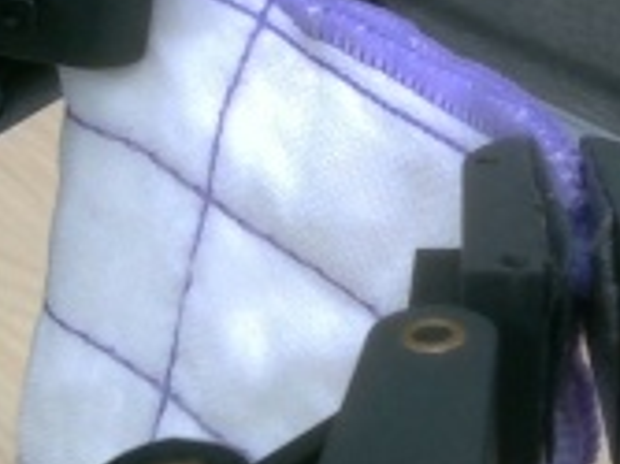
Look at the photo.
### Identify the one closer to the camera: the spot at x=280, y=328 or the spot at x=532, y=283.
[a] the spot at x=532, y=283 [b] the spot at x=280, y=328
a

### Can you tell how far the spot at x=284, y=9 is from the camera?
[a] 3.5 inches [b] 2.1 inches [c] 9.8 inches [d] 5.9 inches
d

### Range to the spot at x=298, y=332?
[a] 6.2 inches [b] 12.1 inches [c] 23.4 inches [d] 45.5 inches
a

